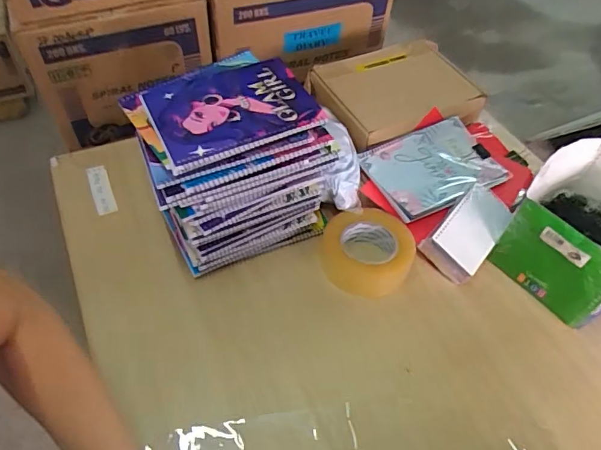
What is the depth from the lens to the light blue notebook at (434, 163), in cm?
80.0
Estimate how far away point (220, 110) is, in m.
0.592
